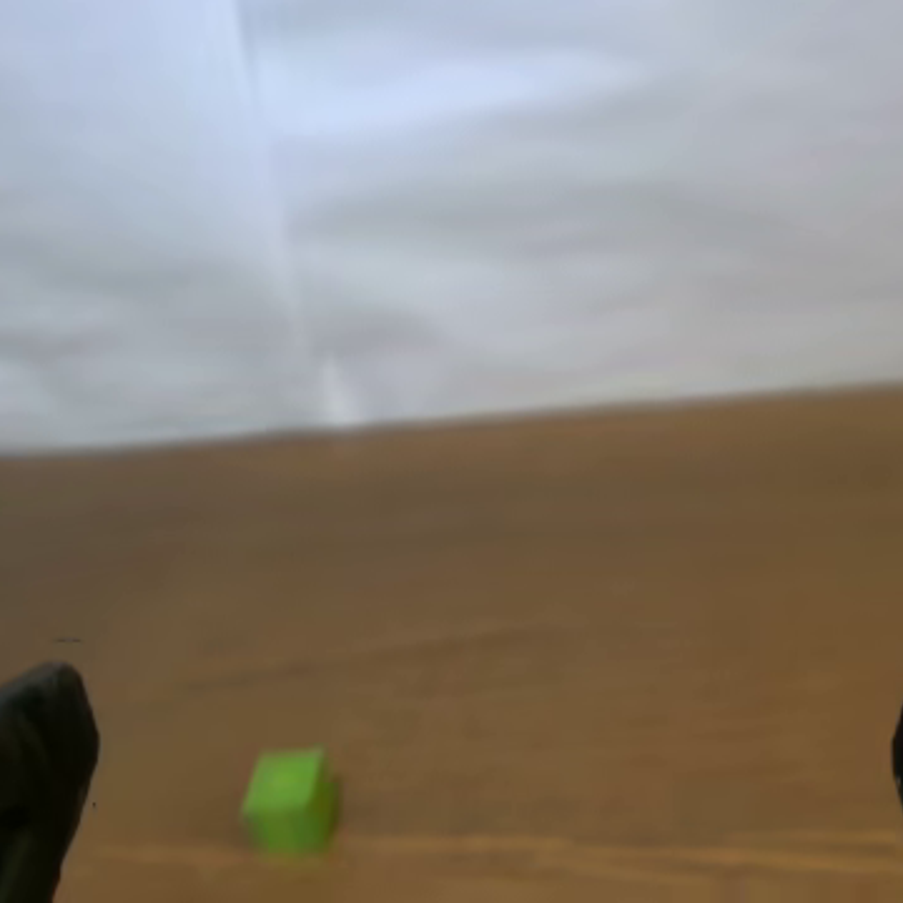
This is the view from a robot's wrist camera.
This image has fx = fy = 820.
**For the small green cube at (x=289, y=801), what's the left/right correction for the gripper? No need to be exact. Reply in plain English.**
For the fingers to line up with the small green cube at (x=289, y=801), the hand should shift 9 cm to the left.

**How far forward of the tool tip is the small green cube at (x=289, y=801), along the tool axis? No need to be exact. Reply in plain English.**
The gripper's remaining advance to be level with the small green cube at (x=289, y=801) is 12 cm.

